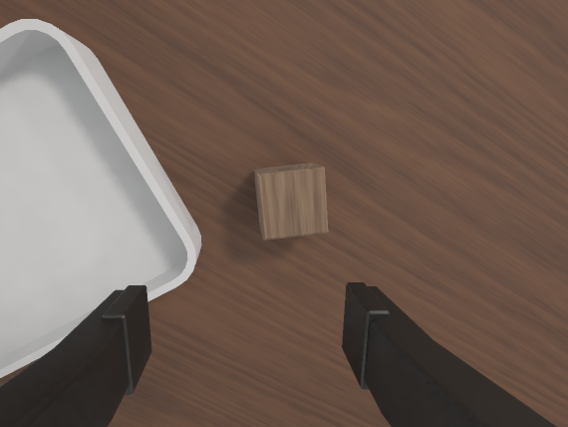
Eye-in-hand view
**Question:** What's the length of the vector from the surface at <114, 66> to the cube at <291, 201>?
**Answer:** Best guess: 14.0 centimetres.

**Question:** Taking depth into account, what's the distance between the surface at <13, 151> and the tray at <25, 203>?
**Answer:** Best guess: 3.4 centimetres.

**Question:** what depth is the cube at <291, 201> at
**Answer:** 19.4 centimetres.

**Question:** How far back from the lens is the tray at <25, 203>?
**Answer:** 20.8 centimetres.

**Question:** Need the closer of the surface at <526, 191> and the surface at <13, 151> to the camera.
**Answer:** Looks like the surface at <13, 151>.

